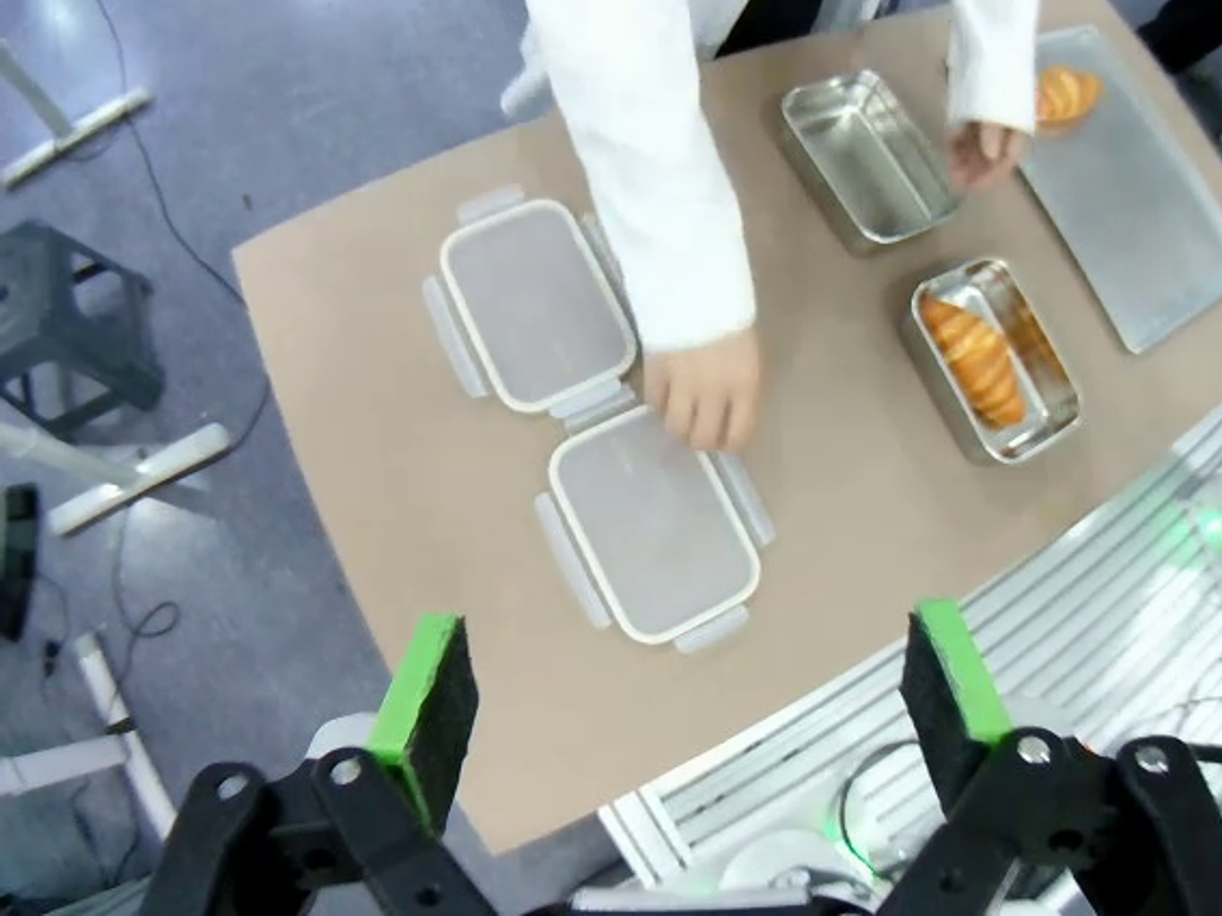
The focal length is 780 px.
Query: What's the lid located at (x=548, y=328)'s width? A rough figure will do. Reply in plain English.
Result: I'd estimate 13 cm.
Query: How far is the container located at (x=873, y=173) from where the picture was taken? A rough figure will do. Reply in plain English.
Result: The depth is 77 cm.
